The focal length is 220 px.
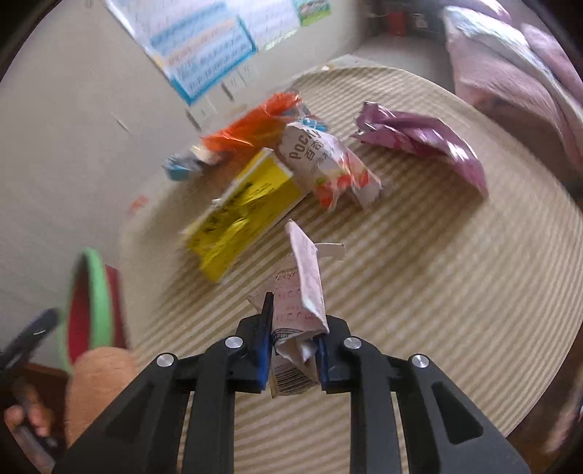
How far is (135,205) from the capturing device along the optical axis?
31.8cm

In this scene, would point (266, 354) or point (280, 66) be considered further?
point (280, 66)

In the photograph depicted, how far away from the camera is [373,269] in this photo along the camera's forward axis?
0.526 feet

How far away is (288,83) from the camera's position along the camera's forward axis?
30.7 cm

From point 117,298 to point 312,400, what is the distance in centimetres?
30.0

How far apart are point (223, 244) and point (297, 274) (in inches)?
3.97

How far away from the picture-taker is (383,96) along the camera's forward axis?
0.23 meters

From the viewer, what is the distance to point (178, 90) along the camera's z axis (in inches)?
19.97

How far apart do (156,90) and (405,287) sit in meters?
0.75

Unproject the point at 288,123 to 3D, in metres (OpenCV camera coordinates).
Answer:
(-0.004, -0.127, 0.210)

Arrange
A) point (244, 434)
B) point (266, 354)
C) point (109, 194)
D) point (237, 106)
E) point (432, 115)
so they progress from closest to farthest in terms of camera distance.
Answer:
1. point (266, 354)
2. point (244, 434)
3. point (432, 115)
4. point (109, 194)
5. point (237, 106)

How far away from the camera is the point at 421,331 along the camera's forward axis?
131 millimetres

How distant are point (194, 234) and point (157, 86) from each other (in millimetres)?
606

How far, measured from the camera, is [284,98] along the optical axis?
0.20 meters

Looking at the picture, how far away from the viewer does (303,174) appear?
0.602ft

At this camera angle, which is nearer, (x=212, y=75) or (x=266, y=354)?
(x=266, y=354)

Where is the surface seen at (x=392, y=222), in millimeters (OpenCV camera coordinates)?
(82, -19, 169)
